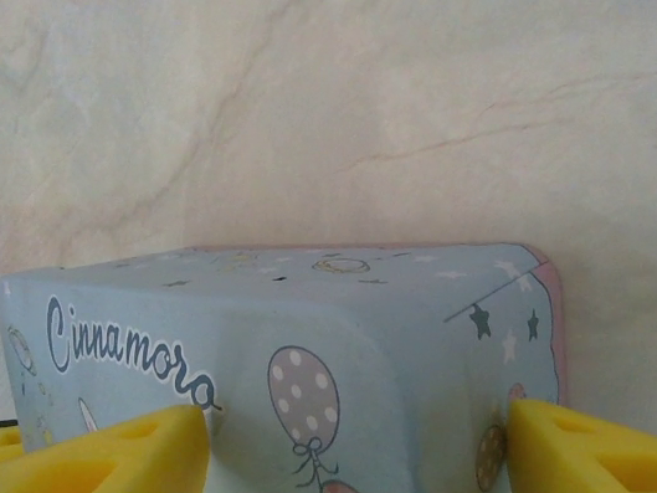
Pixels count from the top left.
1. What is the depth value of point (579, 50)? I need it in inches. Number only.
4.3
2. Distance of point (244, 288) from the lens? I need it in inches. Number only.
3.7
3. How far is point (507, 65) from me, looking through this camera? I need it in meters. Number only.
0.121
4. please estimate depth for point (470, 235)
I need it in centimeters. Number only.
13.5
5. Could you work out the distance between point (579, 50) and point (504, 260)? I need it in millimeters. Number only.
52
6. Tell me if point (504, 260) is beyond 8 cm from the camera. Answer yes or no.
Yes.
